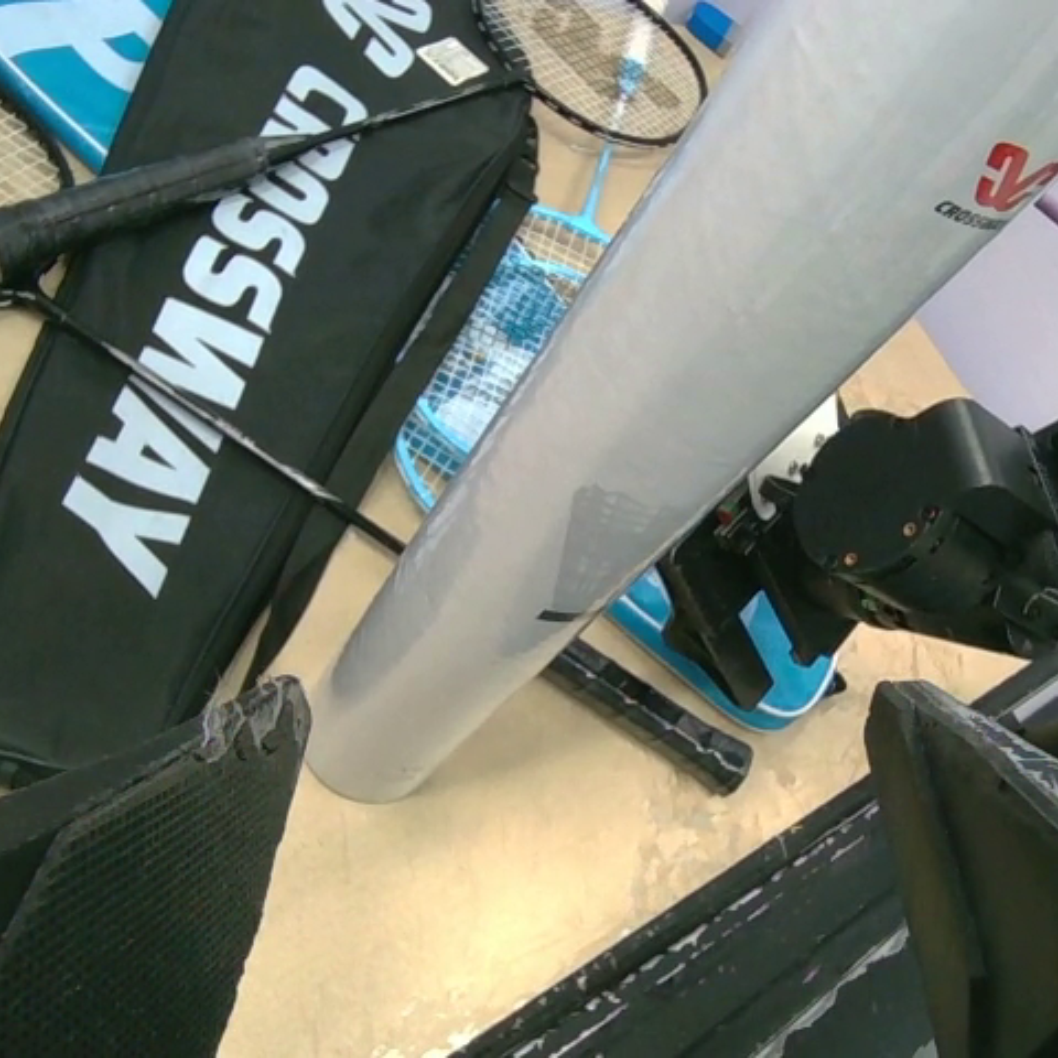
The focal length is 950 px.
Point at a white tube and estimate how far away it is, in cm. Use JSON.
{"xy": [847, 177], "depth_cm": 17.1}
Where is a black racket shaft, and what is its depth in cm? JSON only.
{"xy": [9, 241], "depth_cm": 40.6}
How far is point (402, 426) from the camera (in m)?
0.491
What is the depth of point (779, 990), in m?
0.457
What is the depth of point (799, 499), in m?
0.325
